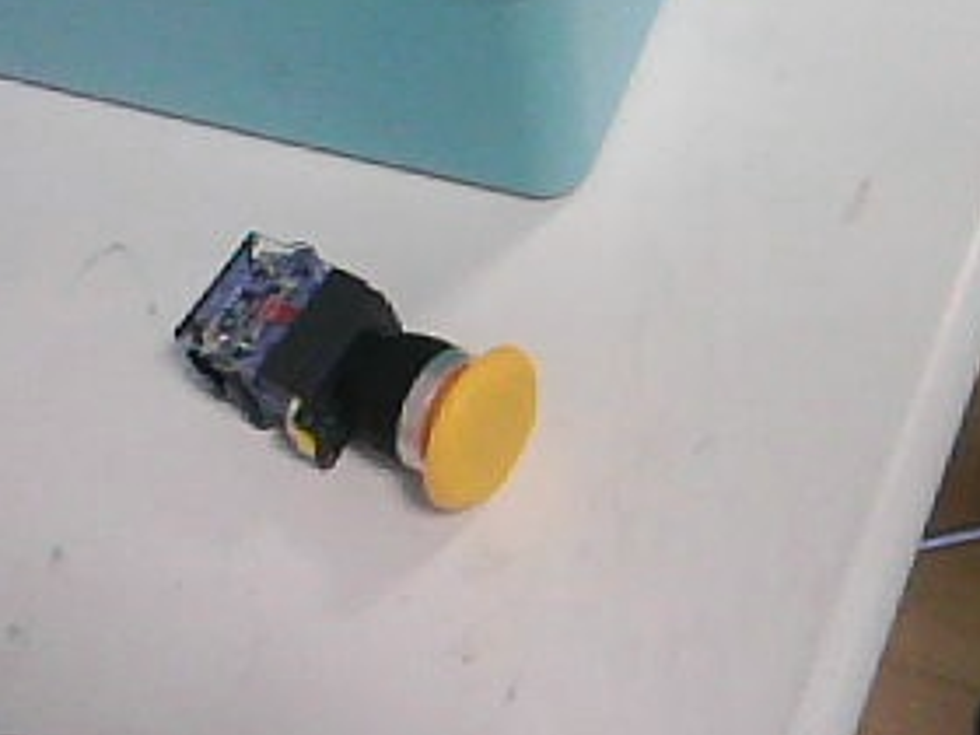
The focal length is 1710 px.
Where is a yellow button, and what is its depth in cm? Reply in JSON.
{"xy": [488, 407], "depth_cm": 36.8}
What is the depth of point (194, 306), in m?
0.428
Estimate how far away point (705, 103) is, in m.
0.440
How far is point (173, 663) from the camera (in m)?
0.379
